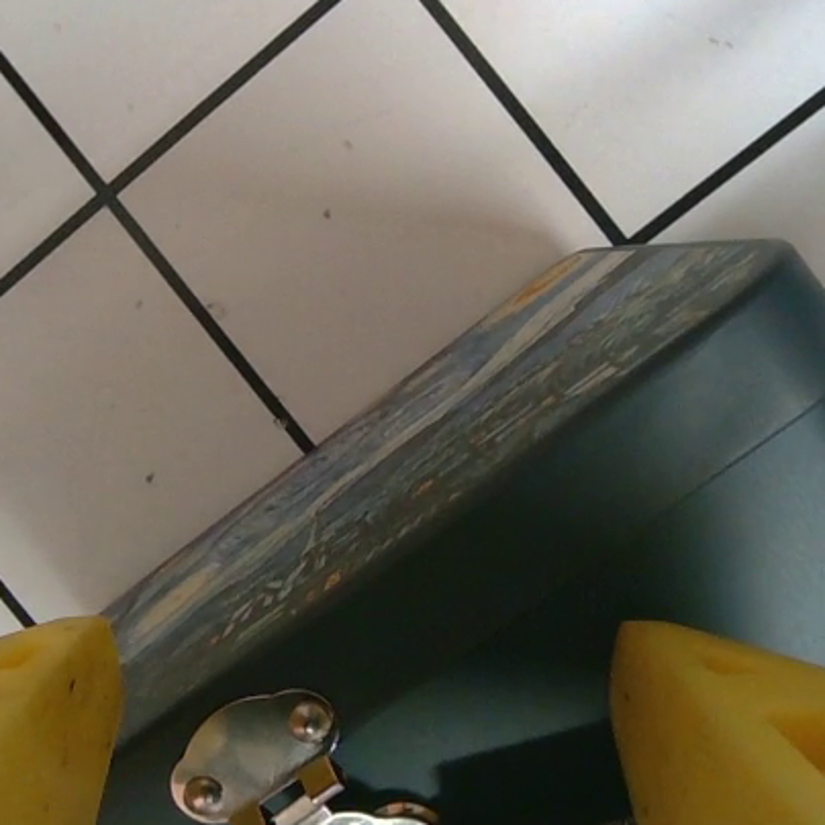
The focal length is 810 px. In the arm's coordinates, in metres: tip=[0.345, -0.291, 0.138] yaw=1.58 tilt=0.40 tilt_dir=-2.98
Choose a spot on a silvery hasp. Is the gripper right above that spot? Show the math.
Silvery hasp: at (250, 766)
Going straight down, the gripper lands at: (363, 660)
Error right in the picture ~ -0.013 m
Error up in the picture ~ -0.013 m
Picture right, in the arm's axes = (cos(yaw), sin(yaw)) = (cos(1.58), sin(1.58)) = (-0.009, 1.000)
Picture up, in the arm's axes = (-sin(yaw), cos(yaw)) = (-1.000, -0.009)
Move = error right * picture right + error up * picture up = -0.013 * (-0.009, 1.000) + (-0.013) * (-1.000, -0.009) = (0.013, -0.013) m
Target = tip + move = (0.345, -0.291) + (0.013, -0.013) = (0.358, -0.304) m
Length of the move = sqrt(0.013**2 + (-0.013)**2) = 0.018 m
Lined up (within 0.02 m)? 0.018 < 0.02, so yes
